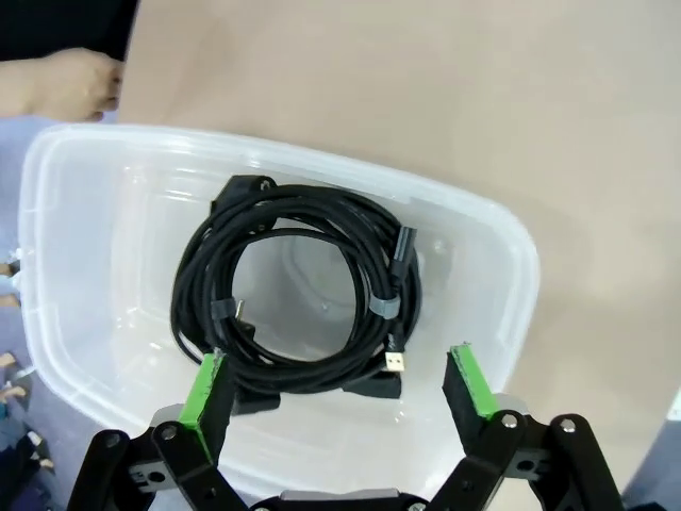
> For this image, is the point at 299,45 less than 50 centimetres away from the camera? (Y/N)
Y
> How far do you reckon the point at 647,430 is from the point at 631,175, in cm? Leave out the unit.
26.2
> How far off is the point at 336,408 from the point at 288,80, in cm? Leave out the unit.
27.2
